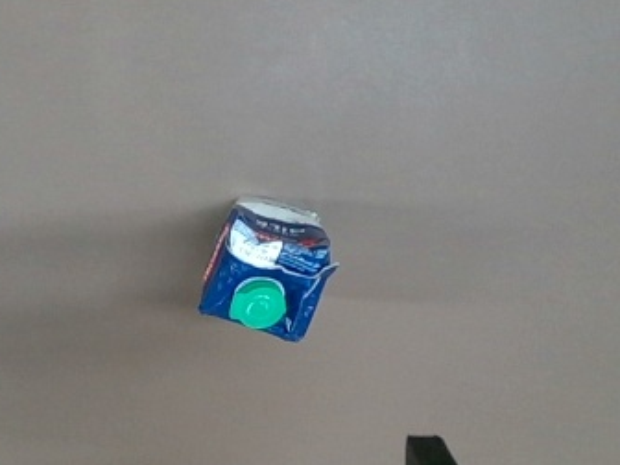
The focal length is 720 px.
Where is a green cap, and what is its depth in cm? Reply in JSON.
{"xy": [261, 301], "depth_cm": 44.4}
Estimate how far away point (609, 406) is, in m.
0.65
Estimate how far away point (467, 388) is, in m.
0.65
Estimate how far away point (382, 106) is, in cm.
62.7
